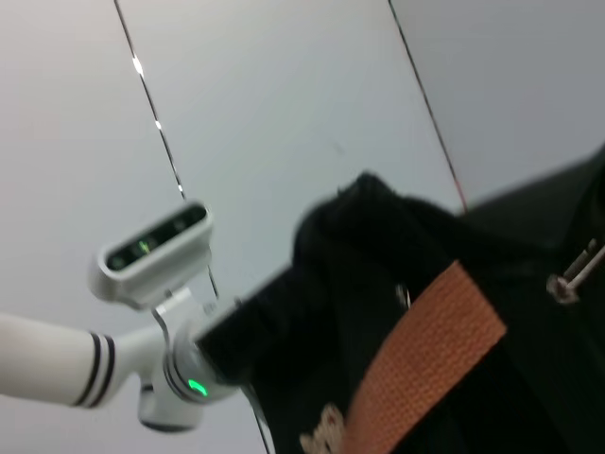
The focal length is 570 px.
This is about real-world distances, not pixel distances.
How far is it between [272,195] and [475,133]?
0.975 ft

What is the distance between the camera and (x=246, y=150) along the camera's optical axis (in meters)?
0.814

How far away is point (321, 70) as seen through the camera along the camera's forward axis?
862 mm

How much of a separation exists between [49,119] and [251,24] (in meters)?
0.314

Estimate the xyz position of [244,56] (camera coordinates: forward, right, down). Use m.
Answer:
(0.837, -0.094, -0.251)

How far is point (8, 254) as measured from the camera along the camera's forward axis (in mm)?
721

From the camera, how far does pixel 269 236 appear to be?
80.1 cm

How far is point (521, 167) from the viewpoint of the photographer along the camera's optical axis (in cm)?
74.2

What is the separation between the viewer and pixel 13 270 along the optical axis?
0.719 m

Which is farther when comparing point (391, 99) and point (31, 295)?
point (391, 99)

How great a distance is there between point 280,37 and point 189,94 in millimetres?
164

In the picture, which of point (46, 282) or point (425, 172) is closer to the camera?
point (46, 282)

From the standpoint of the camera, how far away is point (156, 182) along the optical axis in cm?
77.8

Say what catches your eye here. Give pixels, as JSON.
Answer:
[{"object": "bag", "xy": [425, 285]}, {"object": "handle", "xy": [416, 351]}]

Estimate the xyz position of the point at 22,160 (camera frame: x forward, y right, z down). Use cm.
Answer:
(74.2, -36.8, -8.8)

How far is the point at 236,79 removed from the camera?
2.718ft

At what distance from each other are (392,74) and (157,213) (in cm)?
41.6
